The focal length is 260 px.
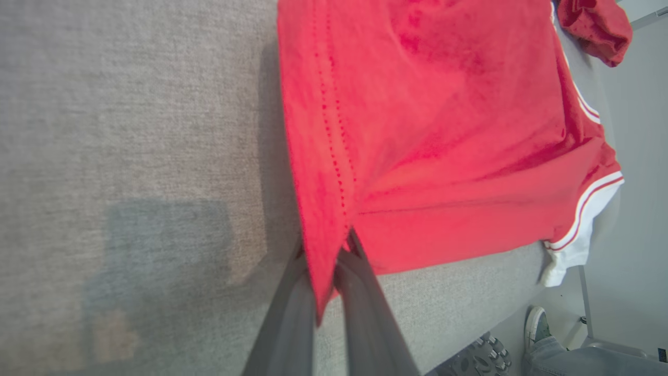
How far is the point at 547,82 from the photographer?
0.629 ft

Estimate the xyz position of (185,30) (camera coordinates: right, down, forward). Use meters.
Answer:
(-0.058, -0.067, 0.097)

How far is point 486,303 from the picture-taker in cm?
19.9

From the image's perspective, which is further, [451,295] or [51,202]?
[451,295]

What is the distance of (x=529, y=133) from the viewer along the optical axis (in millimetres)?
201

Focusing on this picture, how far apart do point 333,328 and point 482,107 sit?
161 mm

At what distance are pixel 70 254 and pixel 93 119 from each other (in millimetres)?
45

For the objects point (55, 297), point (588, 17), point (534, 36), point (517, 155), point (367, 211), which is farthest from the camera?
point (588, 17)

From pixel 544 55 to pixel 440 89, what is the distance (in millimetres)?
109

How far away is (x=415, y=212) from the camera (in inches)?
5.85

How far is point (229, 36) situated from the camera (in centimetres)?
10.5

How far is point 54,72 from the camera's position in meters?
0.077

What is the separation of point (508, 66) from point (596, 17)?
1.042ft

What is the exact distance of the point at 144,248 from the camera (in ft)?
0.290

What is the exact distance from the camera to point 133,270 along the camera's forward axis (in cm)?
8.7

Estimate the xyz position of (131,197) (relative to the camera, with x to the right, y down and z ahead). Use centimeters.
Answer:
(-7.0, -0.1, 8.7)

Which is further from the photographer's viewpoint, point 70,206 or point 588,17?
point 588,17

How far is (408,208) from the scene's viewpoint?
14.2cm

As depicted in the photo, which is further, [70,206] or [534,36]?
[534,36]

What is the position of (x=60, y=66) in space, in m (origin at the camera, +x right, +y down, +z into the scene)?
(-0.090, -0.044, 0.078)

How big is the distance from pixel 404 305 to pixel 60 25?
0.640 feet

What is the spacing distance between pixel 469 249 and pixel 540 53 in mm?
144

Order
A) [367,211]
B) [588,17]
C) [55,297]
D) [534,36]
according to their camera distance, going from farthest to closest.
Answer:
[588,17] → [534,36] → [367,211] → [55,297]
